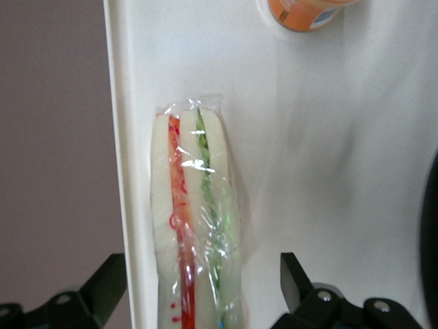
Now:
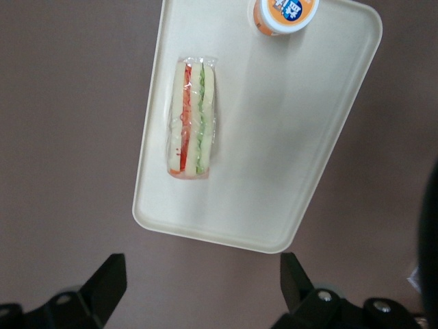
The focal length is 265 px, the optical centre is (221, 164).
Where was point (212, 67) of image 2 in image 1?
[216, 110]
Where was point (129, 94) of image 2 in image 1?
[90, 185]
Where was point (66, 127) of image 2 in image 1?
[9, 255]
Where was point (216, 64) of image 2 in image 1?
[222, 104]
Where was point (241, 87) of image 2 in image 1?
[275, 132]
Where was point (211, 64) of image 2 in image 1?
[214, 106]
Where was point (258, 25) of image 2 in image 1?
[282, 15]
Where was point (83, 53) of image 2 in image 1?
[6, 139]
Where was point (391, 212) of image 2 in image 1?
out of view
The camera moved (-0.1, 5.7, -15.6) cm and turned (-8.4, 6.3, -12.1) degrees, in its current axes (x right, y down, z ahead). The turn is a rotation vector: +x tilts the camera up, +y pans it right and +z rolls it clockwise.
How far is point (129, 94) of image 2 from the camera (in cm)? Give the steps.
Match in image 1: (90, 185)
Lens distortion: small
Without the rotation = (90, 185) rotated by (8.4, -6.3, 12.1) degrees = (53, 113)
Disparity in x = 53 - 129 = -76 px
Pixels from centre = 53 - 221 = -168 px
Depth = (focal length * move right - pixels from centre * move ahead) / disparity = (265 * (-0.1) - (-168) * (-15.6)) / (-76) = (-26.5 - 2620.8) / (-76) = -2647.3 / (-76) = 34.8 cm
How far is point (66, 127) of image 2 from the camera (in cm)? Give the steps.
Match in image 1: (9, 255)
Lens distortion: small
Without the rotation = (9, 255) rotated by (8.4, -6.3, 12.1) degrees = (-48, 168)
Disparity in x = -48 - 66 = -114 px
Pixels from centre = -48 - 221 = -269 px
Depth = (focal length * move right - pixels from centre * move ahead) / disparity = (265 * (-0.1) - (-269) * (-15.6)) / (-114) = (-26.5 - 4196.4) / (-114) = -4222.9 / (-114) = 37.0 cm
